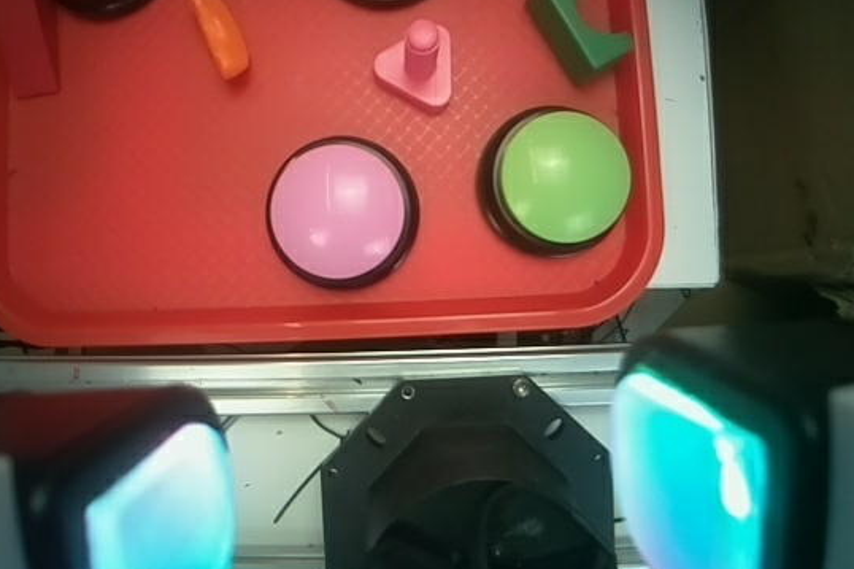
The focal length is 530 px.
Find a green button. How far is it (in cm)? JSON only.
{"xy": [561, 175], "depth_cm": 27.4}
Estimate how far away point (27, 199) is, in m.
0.293
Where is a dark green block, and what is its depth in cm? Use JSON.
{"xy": [577, 24], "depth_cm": 28.9}
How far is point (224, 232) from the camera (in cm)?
29.5
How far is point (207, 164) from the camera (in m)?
0.298
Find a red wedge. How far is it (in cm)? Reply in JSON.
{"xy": [29, 43], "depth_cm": 29.0}
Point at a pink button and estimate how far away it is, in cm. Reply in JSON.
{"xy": [343, 212], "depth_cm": 26.3}
